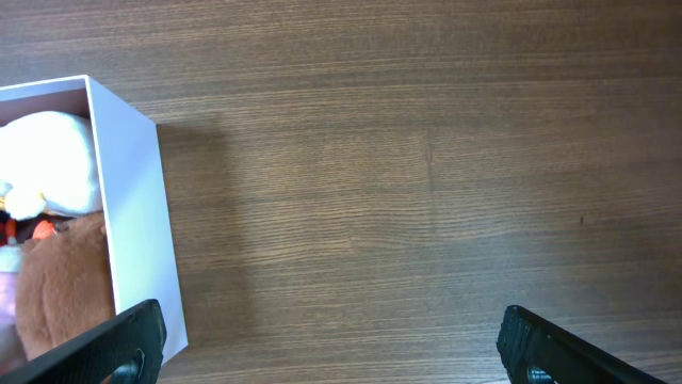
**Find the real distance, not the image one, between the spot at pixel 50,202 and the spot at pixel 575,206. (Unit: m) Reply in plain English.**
Going straight from the spot at pixel 50,202 to the spot at pixel 575,206 covers 0.415 m.

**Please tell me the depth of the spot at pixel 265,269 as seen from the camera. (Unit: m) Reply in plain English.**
Looking through the camera, the spot at pixel 265,269 is about 0.288 m away.

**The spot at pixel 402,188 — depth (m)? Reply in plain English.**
From the lens, the spot at pixel 402,188 is about 0.305 m away.

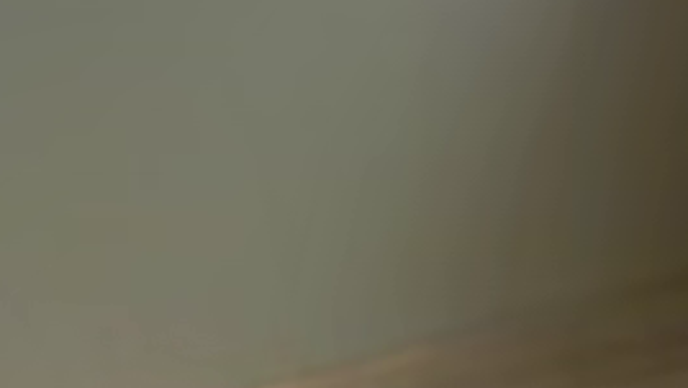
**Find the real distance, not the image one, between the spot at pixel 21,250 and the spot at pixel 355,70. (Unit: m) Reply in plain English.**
Going straight from the spot at pixel 21,250 to the spot at pixel 355,70 covers 0.331 m.

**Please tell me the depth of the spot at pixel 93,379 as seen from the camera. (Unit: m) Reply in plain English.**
Looking through the camera, the spot at pixel 93,379 is about 0.777 m away.

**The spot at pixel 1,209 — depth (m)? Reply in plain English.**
From the lens, the spot at pixel 1,209 is about 0.698 m away.

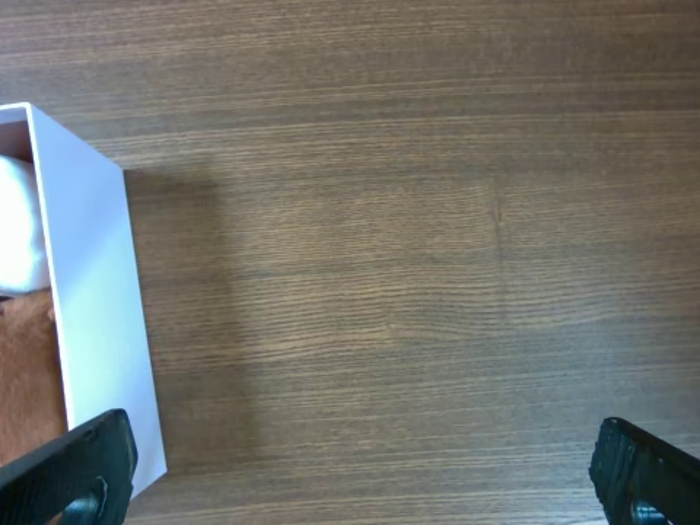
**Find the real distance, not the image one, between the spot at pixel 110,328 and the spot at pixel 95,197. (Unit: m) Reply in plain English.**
Going straight from the spot at pixel 110,328 to the spot at pixel 95,197 covers 0.073 m.

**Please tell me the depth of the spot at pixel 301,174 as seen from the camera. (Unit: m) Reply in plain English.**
Looking through the camera, the spot at pixel 301,174 is about 0.309 m away.

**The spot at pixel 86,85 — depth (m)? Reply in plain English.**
From the lens, the spot at pixel 86,85 is about 0.316 m away.

